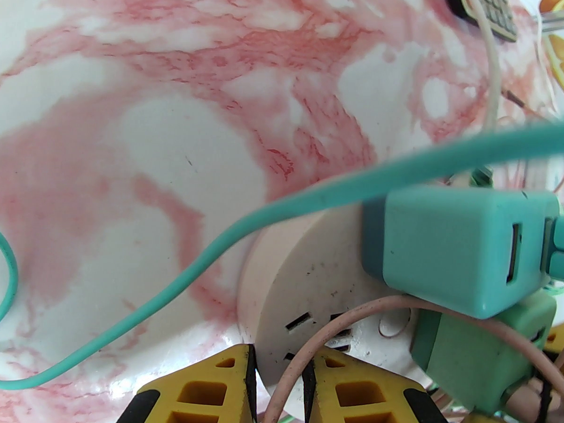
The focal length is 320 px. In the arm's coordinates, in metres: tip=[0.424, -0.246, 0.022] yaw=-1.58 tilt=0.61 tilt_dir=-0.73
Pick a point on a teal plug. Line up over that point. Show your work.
Teal plug: at (448, 249)
Where the gripper would land: (261, 347)
Error right in the image ≈ 0.020 m
Error up in the image ≈ 0.037 m
Image right, in the arm's axes = (cos(yaw), sin(yaw)) = (cos(-1.58), sin(-1.58)) = (-0.009, -1.000)
Image up, in the arm's axes = (-sin(yaw), cos(yaw)) = (1.000, -0.009)
Move = error right · image right + error up · image up = 0.020 · (-0.009, -1.000) + 0.037 · (1.000, -0.009) = (0.037, -0.020) m
New position = tip + move = (0.424, -0.246) + (0.037, -0.020) = (0.461, -0.266) m
Length of the move = √(0.037² + (-0.020)²) = 0.042 m
Lined up already (within 0.02 m)? 0.042 ≥ 0.02, so no
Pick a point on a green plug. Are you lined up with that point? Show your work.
Green plug: at (475, 358)
Where the gripper would land: (261, 347)
Error right in the image ≈ 0.043 m
Error up in the image ≈ 0.002 m
Image right, in the arm's axes = (cos(yaw), sin(yaw)) = (cos(-1.58), sin(-1.58)) = (-0.009, -1.000)
Image up, in the arm's axes = (-sin(yaw), cos(yaw)) = (1.000, -0.009)
Move = error right · image right + error up · image up = 0.043 · (-0.009, -1.000) + 0.002 · (1.000, -0.009) = (0.002, -0.043) m
New position = tip + move = (0.424, -0.246) + (0.002, -0.043) = (0.426, -0.289) m
Length of the move = √(0.002² + (-0.043)²) = 0.043 m
Lined up (within 0.02 m)? 0.043 ≥ 0.02, so no
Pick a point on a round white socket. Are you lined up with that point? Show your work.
Round white socket: at (306, 287)
Where the gripper would land: (261, 347)
Error right in the image ≈ 0.008 m
Error up in the image ≈ 0.022 m
Image right, in the arm's axes = (cos(yaw), sin(yaw)) = (cos(-1.58), sin(-1.58)) = (-0.009, -1.000)
Image up, in the arm's axes = (-sin(yaw), cos(yaw)) = (1.000, -0.009)
Move = error right · image right + error up · image up = 0.008 · (-0.009, -1.000) + 0.022 · (1.000, -0.009) = (0.022, -0.008) m
New position = tip + move = (0.424, -0.246) + (0.022, -0.008) = (0.446, -0.254) m
Length of the move = √(0.022² + (-0.008)²) = 0.023 m
Lined up (within 0.02 m)? 0.023 ≥ 0.02, so no
